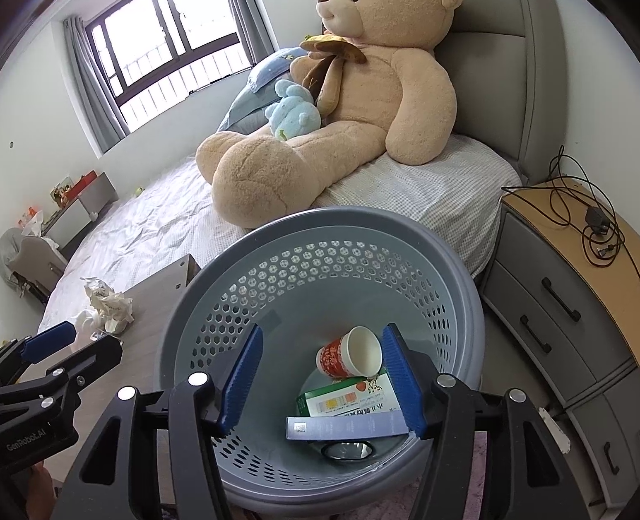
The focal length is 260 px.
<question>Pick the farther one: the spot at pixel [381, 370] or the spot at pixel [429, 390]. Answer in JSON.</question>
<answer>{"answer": "spot at pixel [381, 370]"}</answer>
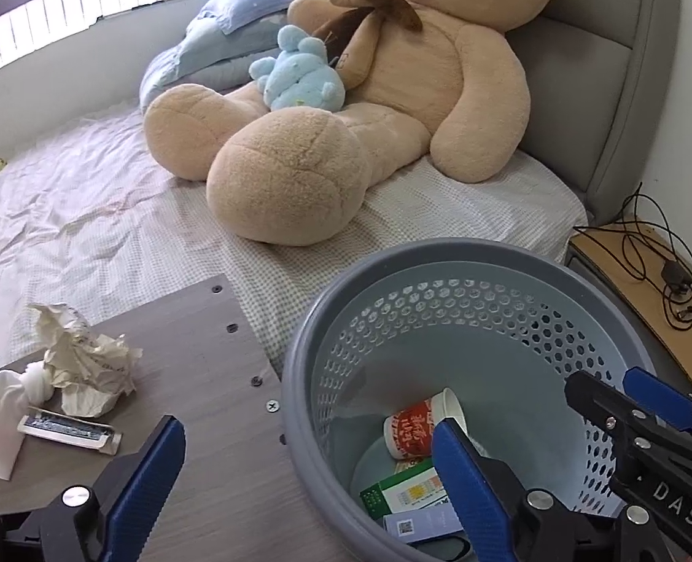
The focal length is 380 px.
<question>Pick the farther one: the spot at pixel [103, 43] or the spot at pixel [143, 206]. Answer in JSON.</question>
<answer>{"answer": "spot at pixel [103, 43]"}</answer>
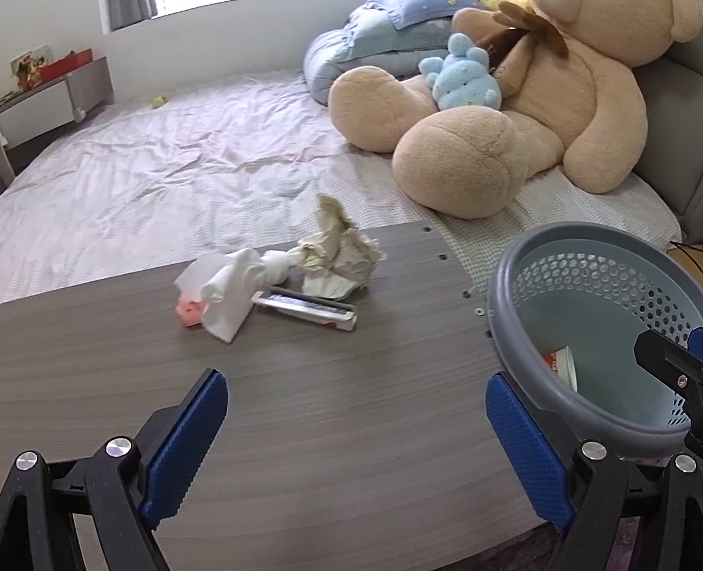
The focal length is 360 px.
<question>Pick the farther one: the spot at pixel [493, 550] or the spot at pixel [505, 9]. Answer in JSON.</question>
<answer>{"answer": "spot at pixel [505, 9]"}</answer>
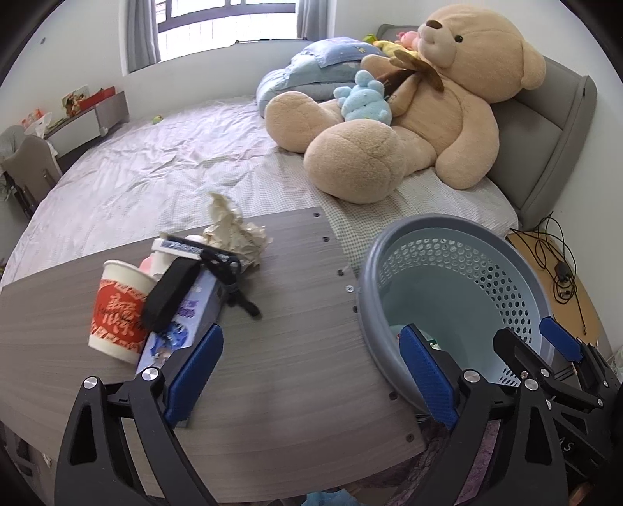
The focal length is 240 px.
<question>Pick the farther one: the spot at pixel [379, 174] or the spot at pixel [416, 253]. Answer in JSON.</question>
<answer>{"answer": "spot at pixel [379, 174]"}</answer>
